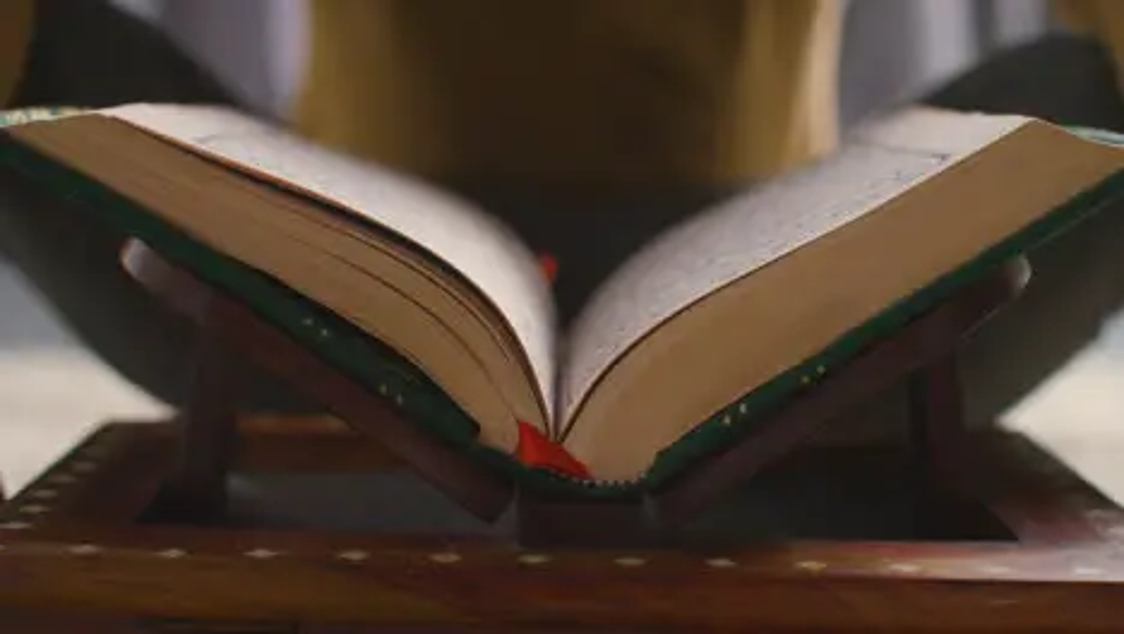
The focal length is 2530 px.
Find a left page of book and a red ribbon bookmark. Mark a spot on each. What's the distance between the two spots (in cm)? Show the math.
Left page of book: pixel (378, 210), depth ≈ 75.5 cm
Red ribbon bookmark: pixel (546, 455), depth ≈ 71.6 cm
Offset across the image ≈ 8.7 cm
Depth offset = 75.5 - 71.6 = 3.9 cm
Total distance = sqrt(offset across the image^2 + depth offset^2) = sqrt(8.7^2 + 3.9^2) = 9.5 cm
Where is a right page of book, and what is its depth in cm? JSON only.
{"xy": [764, 234], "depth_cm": 77.0}
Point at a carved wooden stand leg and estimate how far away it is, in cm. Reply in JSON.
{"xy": [205, 440], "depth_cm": 79.4}
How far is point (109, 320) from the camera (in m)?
0.940
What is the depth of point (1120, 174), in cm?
71.2
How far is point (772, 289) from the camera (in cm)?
71.9
